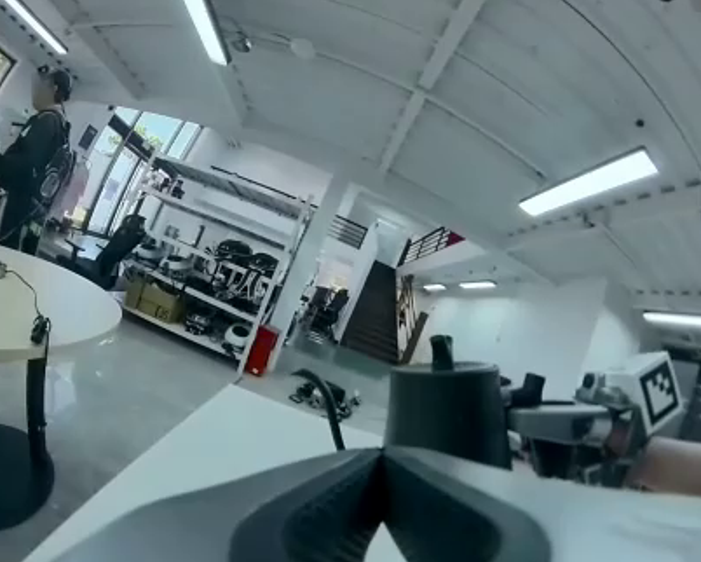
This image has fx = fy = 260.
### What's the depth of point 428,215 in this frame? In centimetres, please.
328.4 centimetres

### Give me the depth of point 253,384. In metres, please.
2.338 metres

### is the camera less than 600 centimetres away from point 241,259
yes

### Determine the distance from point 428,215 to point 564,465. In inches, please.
132.5 inches

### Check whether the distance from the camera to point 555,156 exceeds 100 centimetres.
yes

